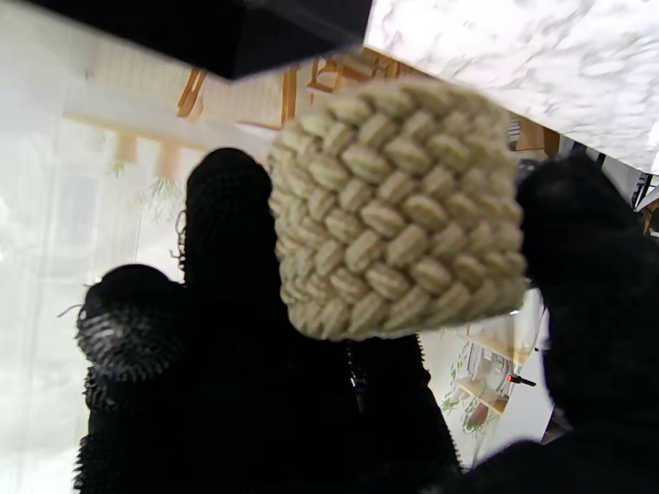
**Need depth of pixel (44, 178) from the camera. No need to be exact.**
The z-distance from the camera to pixel (44, 178) is 46cm.

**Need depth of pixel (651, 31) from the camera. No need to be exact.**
The z-distance from the camera to pixel (651, 31) is 34cm.

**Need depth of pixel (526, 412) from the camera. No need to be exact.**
The z-distance from the camera to pixel (526, 412) is 154cm.

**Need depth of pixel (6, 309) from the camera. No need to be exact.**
The z-distance from the camera to pixel (6, 309) is 45cm.

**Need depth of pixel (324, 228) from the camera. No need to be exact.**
The z-distance from the camera to pixel (324, 228) is 6cm.

